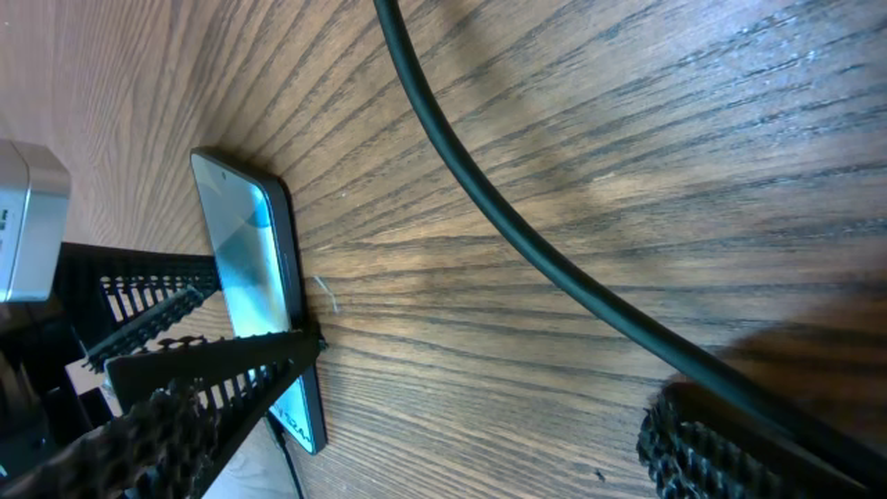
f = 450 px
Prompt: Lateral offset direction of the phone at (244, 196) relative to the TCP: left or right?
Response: Left.

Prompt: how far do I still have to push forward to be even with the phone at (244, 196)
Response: About 4.1 inches.

